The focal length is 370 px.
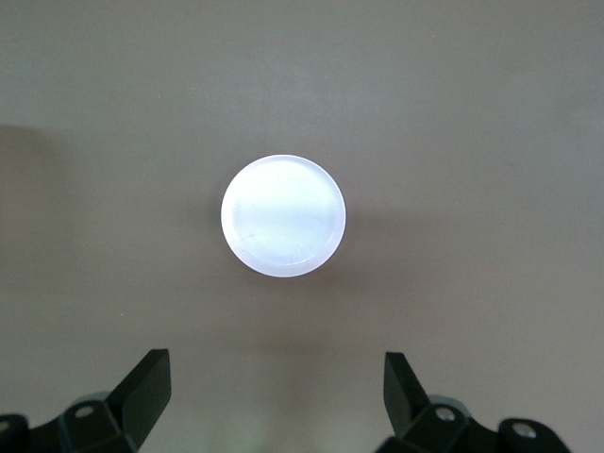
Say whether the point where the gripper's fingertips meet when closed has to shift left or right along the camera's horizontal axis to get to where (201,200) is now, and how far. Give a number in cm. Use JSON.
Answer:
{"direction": "left", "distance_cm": 14.6}

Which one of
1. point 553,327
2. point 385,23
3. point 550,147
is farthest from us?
point 553,327

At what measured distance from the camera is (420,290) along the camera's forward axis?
588 mm

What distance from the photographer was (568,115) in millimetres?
532

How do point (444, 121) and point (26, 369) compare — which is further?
point (26, 369)

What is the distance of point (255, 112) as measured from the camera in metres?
0.53

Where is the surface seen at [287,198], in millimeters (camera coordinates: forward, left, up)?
(550, 25, 44)

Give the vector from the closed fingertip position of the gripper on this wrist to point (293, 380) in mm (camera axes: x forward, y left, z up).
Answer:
(457, 8, -201)

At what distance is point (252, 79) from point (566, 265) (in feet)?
1.86

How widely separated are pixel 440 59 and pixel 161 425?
74.7cm

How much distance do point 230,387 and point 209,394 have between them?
0.04 m

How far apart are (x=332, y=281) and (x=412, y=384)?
465 millimetres

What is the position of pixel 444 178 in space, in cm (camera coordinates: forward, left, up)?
(55.0, -21.1, 7.4)

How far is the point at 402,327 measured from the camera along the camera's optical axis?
60.1cm

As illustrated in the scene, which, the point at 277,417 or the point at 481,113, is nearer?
the point at 481,113

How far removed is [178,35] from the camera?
50.5 centimetres

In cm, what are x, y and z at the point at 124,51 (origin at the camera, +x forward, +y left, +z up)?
(51.0, 25.4, 24.9)

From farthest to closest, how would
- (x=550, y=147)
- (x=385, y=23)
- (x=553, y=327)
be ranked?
(x=553, y=327) → (x=550, y=147) → (x=385, y=23)

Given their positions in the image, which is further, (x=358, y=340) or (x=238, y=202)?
(x=358, y=340)

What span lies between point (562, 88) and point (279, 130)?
0.41 metres

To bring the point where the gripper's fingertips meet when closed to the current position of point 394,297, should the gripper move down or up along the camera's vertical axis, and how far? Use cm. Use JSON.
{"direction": "down", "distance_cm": 5.3}

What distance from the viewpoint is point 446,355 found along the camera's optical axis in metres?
0.61

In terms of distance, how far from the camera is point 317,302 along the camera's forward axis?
591mm

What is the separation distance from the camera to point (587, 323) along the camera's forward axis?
602 millimetres

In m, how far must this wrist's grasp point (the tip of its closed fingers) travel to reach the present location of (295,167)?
0.40

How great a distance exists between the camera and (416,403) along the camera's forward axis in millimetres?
113

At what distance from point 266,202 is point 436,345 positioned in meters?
0.37
